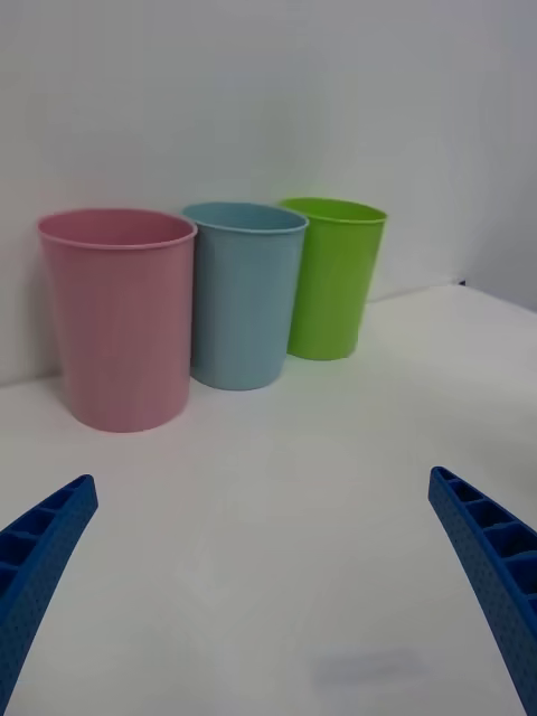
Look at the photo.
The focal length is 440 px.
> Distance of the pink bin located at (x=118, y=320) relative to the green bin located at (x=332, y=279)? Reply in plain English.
From the green bin located at (x=332, y=279) to the pink bin located at (x=118, y=320) it is 31.9 centimeters.
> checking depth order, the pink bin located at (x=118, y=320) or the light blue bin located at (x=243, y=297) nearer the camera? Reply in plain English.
From the camera's viewpoint, the closer of the pink bin located at (x=118, y=320) and the light blue bin located at (x=243, y=297) is the pink bin.
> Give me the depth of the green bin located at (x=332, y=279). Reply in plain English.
Looking through the camera, the green bin located at (x=332, y=279) is about 63.2 centimeters away.
